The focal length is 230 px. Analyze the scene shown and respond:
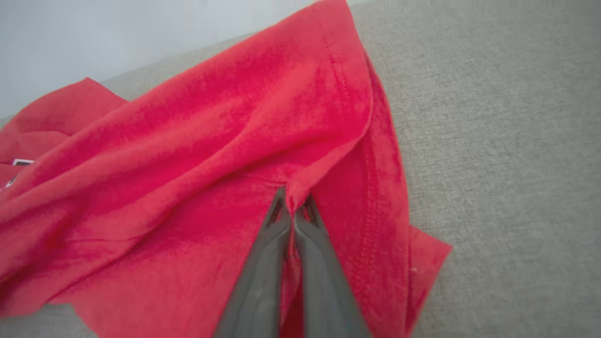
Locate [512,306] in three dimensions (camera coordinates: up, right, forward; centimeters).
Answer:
(-4.6, 8.0, 8.3)

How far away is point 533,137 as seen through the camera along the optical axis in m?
0.11

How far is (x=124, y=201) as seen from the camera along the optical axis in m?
0.12

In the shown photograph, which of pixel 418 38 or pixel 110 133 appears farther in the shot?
pixel 418 38

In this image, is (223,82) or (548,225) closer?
(548,225)

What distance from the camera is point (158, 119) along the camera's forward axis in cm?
13.3

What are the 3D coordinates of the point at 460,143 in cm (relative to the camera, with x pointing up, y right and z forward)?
(2.2, 8.3, 11.7)

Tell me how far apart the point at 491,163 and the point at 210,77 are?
0.505ft

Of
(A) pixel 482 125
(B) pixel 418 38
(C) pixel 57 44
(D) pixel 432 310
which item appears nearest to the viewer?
(D) pixel 432 310

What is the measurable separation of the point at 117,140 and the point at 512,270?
20.6 cm

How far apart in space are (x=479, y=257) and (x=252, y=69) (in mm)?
146

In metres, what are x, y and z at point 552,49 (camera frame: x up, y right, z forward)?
(0.083, 0.155, 0.131)

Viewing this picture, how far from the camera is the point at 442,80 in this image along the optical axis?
5.50 inches

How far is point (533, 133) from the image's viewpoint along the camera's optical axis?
110mm

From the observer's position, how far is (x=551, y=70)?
0.12 m

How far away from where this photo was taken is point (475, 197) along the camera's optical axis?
0.10 metres

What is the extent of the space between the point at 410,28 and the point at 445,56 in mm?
46

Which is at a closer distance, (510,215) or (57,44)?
(510,215)

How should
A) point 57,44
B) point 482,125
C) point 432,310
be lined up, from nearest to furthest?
1. point 432,310
2. point 482,125
3. point 57,44

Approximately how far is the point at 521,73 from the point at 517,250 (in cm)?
10.8

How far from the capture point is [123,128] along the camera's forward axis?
0.433 feet

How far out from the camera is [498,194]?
0.331 ft
